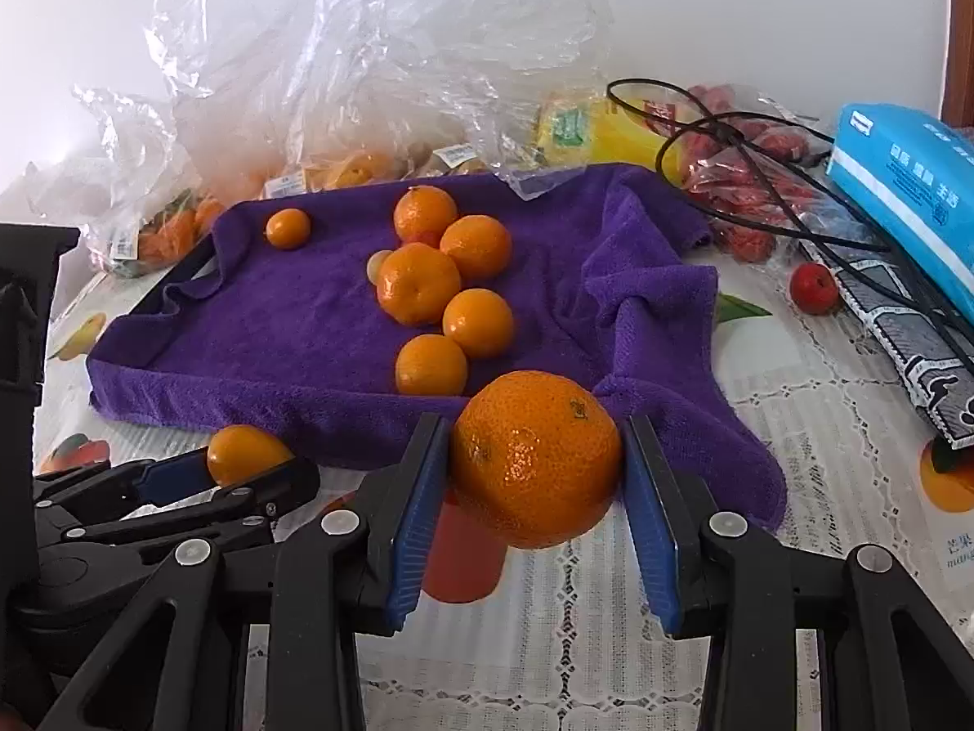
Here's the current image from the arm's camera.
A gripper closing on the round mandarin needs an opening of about 3.9 centimeters.
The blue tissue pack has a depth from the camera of 18.8 centimeters.
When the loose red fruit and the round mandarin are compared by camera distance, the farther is the loose red fruit.
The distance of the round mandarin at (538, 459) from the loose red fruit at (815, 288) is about 19.6 centimeters.
